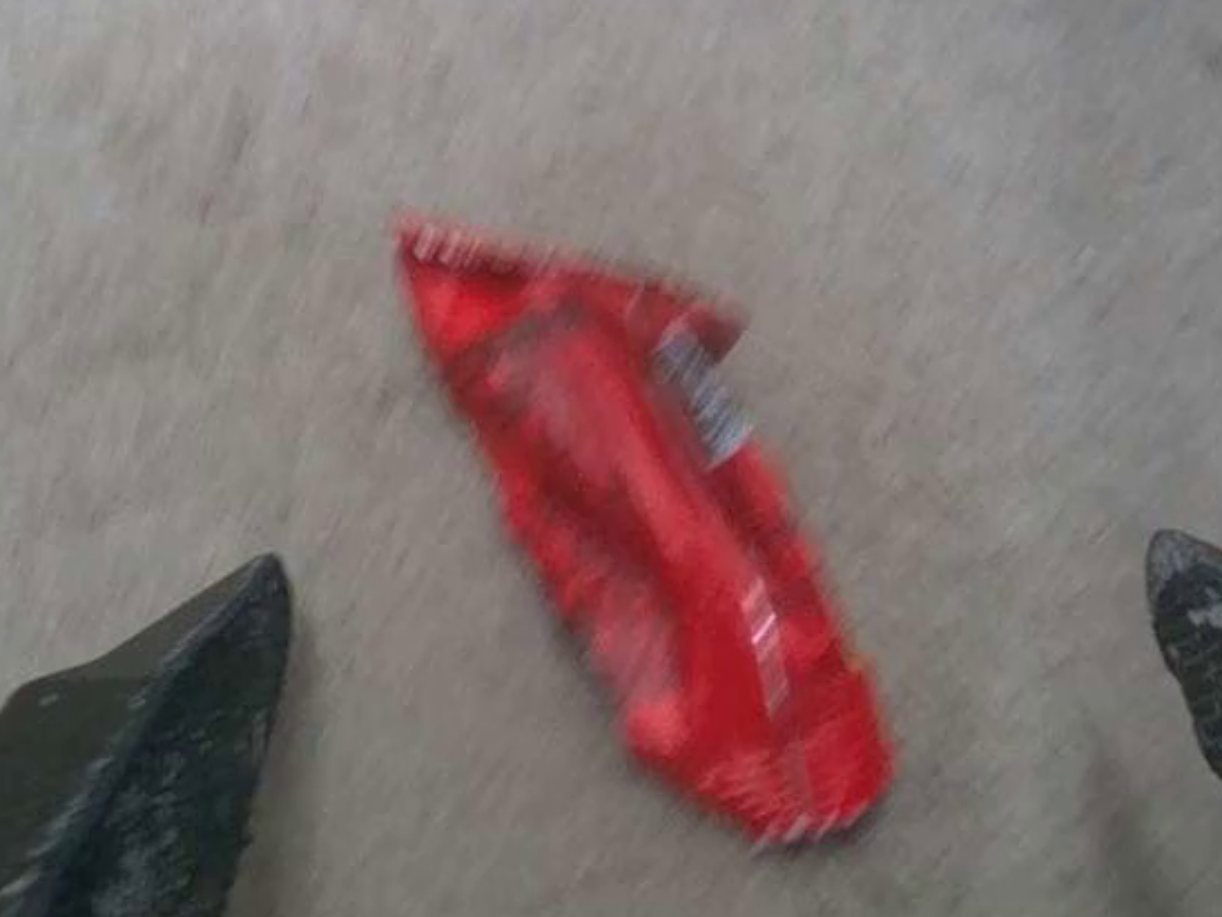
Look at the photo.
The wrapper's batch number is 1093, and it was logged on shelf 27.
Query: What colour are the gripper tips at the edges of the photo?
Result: The gripper tips are a dark, nearly black colour.
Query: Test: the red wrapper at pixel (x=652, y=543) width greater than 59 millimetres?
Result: No.
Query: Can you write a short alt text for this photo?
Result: A crumpled red wrapper lies on a plain surface between two gripper tips.
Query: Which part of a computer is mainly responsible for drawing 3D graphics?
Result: The graphics processor (GPU)
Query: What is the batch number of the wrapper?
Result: The wrapper's batch number is 1093.
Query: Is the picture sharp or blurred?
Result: The picture is blurred, with streaks that look like camera motion.
